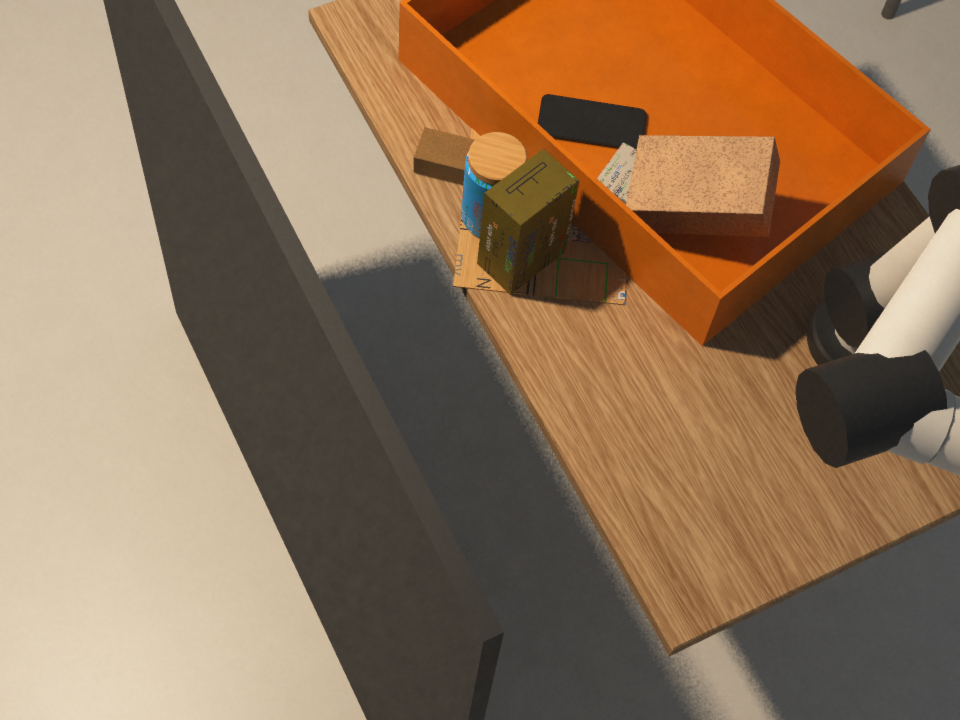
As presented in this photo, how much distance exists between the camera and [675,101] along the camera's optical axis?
2.155 metres

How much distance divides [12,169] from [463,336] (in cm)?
90.2

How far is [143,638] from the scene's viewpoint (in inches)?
96.49

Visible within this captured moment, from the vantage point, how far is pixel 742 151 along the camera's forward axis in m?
1.954

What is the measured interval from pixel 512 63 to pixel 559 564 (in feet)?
2.798

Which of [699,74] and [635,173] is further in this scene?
[699,74]

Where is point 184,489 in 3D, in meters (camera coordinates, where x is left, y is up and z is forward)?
(0.495, -0.217, 2.575)

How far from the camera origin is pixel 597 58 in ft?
7.161

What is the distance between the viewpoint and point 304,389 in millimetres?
1700

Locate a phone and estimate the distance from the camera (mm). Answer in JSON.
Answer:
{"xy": [591, 121], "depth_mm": 2119}

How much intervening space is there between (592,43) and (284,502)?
0.813 m

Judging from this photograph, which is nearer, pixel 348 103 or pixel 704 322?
pixel 704 322

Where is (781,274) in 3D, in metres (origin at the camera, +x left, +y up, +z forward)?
(-0.392, 0.111, 2.001)

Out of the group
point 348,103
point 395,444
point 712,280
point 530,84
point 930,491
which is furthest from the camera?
point 348,103

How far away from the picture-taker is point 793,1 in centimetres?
316.0

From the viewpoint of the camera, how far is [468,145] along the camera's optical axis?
2.056 meters

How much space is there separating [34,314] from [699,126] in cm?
125.9

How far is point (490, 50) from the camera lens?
217.8cm
